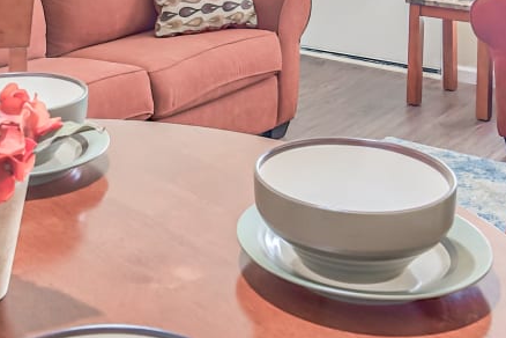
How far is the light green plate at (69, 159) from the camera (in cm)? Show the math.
Edges: (29, 177), (110, 138)
True size ≈ 12.0 cm
Apparent size = sqrt((110 - 29)^2 + (177 - 138)^2) = 90 px
Focal length ≈ 950 px
Distance = focal length * true size / apparent size = 950 * 12.0 / 90 = 126.7 cm
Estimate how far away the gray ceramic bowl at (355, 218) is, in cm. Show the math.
Edges: (255, 207), (455, 207)
True size ≈ 19.5 cm
Apparent size = 455 - 255 = 200 px
Distance = focal length * true size / apparent size = 950 * 19.5 / 200 = 92.6 cm
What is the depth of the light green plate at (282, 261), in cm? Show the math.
Edges: (241, 249), (492, 264)
True size ≈ 24.8 cm
Apparent size = sqrt((492 - 241)^2 + (264 - 249)^2) = 251 px
Distance = focal length * true size / apparent size = 950 * 24.8 / 251 = 93.9 cm
